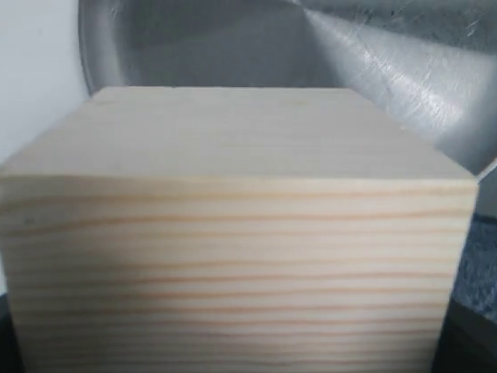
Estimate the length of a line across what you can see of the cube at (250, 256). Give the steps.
Actual size: about 6.9 cm
Edges: (1, 256), (459, 256)
Size in pixels = 459 - 1 = 458 px
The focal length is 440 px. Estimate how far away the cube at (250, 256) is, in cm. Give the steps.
Depth = focal length * actual size / size in pixels = 440 * 6.9 / 458 = 6.6 cm
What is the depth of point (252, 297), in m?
0.069
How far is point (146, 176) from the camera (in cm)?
6.1
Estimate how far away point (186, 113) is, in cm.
9.3
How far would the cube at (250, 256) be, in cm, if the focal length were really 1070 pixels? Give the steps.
Depth = focal length * actual size / size in pixels = 1070 * 6.9 / 458 = 16.1 cm
